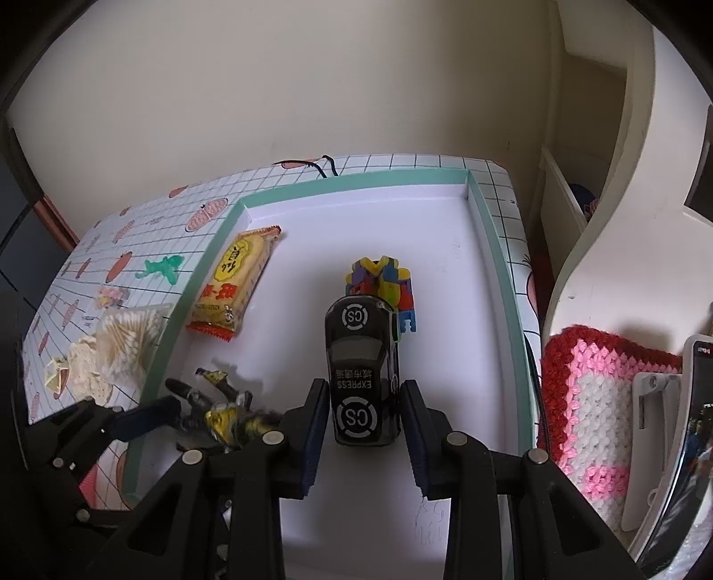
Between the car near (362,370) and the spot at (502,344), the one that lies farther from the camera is the spot at (502,344).
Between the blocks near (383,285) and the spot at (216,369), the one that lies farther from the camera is the spot at (216,369).
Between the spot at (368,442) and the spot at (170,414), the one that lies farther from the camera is the spot at (170,414).
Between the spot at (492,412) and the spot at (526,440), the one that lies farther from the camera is the spot at (492,412).
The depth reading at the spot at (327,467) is 12.8 centimeters.
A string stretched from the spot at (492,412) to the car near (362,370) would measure 7.7 centimeters.
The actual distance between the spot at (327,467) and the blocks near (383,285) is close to 10.0 centimeters.
